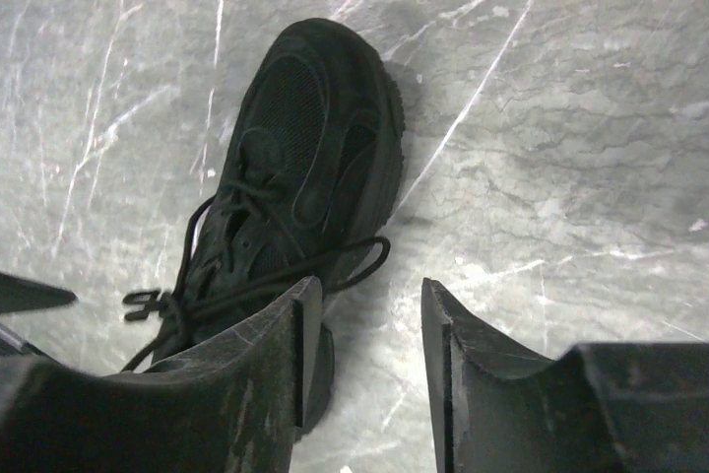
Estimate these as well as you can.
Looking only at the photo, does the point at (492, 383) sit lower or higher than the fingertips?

The point at (492, 383) is lower in the photo.

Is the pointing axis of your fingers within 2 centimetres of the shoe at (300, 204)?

No.

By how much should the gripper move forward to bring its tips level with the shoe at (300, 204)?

The shoe at (300, 204): 6.7 centimetres.

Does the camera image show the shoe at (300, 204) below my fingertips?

No.

